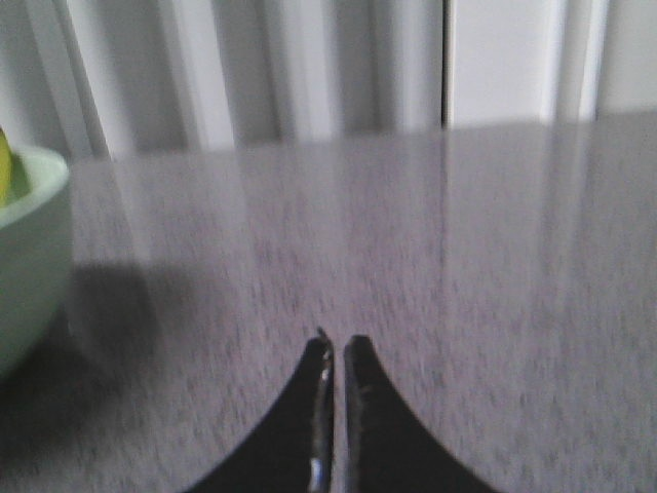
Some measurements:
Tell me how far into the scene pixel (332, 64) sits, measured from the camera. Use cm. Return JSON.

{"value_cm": 61.4}

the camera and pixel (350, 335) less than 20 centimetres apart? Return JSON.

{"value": false}

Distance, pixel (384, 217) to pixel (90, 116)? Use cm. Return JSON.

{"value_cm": 45.3}

